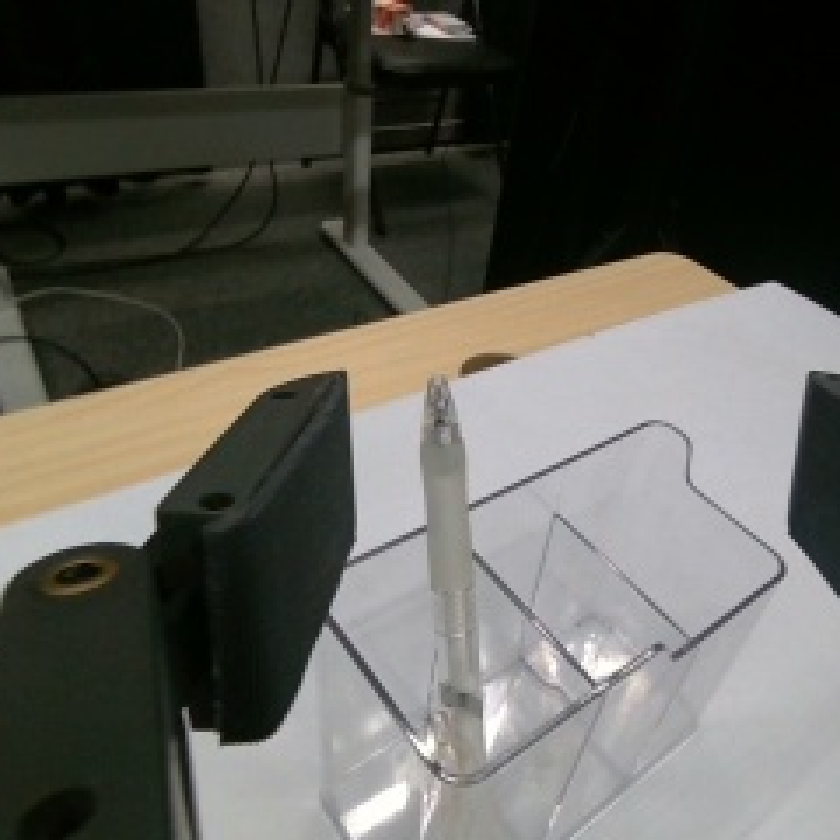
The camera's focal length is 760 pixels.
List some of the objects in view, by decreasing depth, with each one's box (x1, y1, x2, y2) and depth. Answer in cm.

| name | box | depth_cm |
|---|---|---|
| black chair | [312, 0, 518, 168] | 175.7 |
| clear plastic organizer | [318, 424, 784, 840] | 22.4 |

